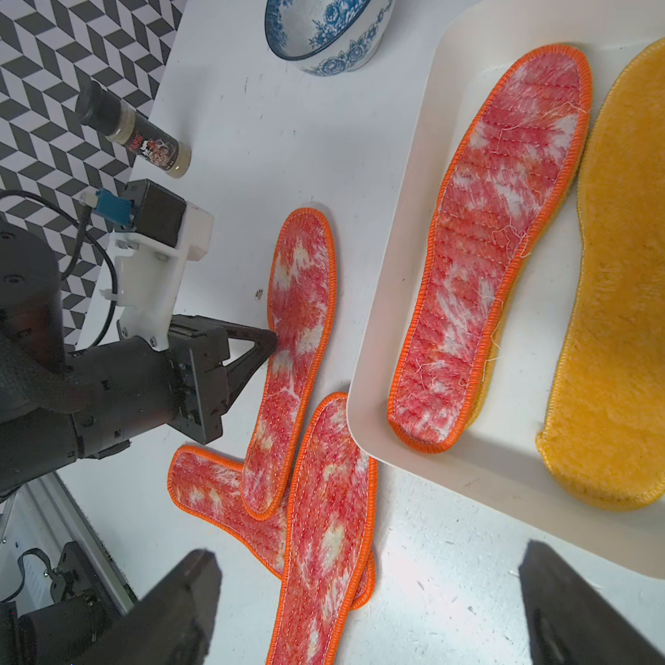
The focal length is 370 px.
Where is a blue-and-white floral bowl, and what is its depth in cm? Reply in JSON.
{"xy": [298, 33], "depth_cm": 32.8}
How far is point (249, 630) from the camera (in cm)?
6.5
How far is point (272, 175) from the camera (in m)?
0.364
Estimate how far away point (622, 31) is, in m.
0.215
